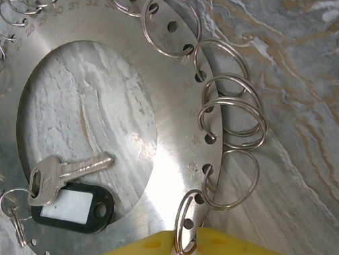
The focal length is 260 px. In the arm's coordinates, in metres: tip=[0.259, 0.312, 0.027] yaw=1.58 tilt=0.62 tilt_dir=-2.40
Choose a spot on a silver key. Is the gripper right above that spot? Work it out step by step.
Silver key: pixel (68, 174)
Going straight down, the gripper lands at: (196, 234)
Error right in the image ≈ -0.067 m
Error up in the image ≈ 0.021 m
Image right, in the arm's axes = (cos(yaw), sin(yaw)) = (cos(1.58), sin(1.58)) = (-0.009, 1.000)
Image up, in the arm's axes = (-sin(yaw), cos(yaw)) = (-1.000, -0.009)
Move = error right × image right + error up × image up = -0.067 × (-0.009, 1.000) + 0.021 × (-1.000, -0.009) = (-0.020, -0.067) m
New position = tip + move = (0.259, 0.312) + (-0.020, -0.067) = (0.239, 0.245) m
Distance to move = √((-0.020)² + (-0.067)²) = 0.070 m
Lined up (within 0.02 m)? 0.070 ≥ 0.02, so no
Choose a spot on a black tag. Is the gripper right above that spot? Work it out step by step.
Black tag: pixel (75, 209)
Going straight down, the gripper lands at: (196, 234)
Error right in the image ≈ -0.060 m
Error up in the image ≈ 0.005 m
Image right, in the arm's axes = (cos(yaw), sin(yaw)) = (cos(1.58), sin(1.58)) = (-0.009, 1.000)
Image up, in the arm's axes = (-sin(yaw), cos(yaw)) = (-1.000, -0.009)
Move = error right × image right + error up × image up = -0.060 × (-0.009, 1.000) + 0.005 × (-1.000, -0.009) = (-0.004, -0.060) m
New position = tip + move = (0.259, 0.312) + (-0.004, -0.060) = (0.255, 0.252) m
Distance to move = √((-0.004)² + (-0.060)²) = 0.060 m
Lined up (within 0.02 m)? 0.060 ≥ 0.02, so no
